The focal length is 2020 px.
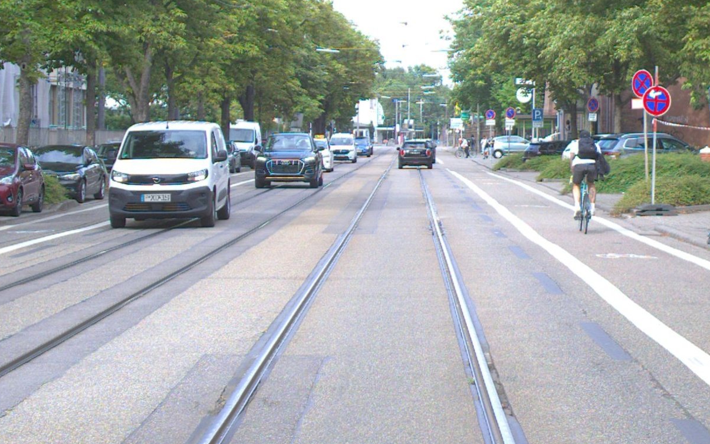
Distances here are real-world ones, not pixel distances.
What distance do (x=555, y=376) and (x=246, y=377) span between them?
196cm

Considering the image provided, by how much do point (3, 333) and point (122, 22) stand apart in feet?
134

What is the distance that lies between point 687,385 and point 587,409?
152cm

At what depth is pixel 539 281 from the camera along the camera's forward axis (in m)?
21.7

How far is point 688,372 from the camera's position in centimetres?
1337

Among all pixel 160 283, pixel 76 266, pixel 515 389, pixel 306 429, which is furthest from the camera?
pixel 76 266

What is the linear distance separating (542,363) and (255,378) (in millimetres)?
2046

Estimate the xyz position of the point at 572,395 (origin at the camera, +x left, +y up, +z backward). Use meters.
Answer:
(-1.28, -1.01, -11.87)

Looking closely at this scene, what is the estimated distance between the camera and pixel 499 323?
54.6ft

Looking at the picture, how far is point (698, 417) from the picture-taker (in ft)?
36.7

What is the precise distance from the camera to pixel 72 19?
4981cm

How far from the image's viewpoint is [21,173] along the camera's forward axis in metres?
41.5

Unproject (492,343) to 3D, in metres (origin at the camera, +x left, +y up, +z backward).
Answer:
(-1.02, -0.89, -15.00)

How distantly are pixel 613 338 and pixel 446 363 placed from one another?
7.81 feet

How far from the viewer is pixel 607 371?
1329 centimetres

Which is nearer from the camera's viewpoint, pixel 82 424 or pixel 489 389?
pixel 82 424

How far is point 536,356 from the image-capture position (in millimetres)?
14021

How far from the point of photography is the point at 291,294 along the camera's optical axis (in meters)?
19.3

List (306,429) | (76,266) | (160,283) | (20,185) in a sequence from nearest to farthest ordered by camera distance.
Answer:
(306,429)
(160,283)
(76,266)
(20,185)

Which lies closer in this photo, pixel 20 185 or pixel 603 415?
pixel 603 415

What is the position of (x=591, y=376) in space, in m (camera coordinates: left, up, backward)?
(-1.52, -0.99, -12.97)

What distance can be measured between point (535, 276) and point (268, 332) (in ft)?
23.3

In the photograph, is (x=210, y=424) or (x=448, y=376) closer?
(x=210, y=424)
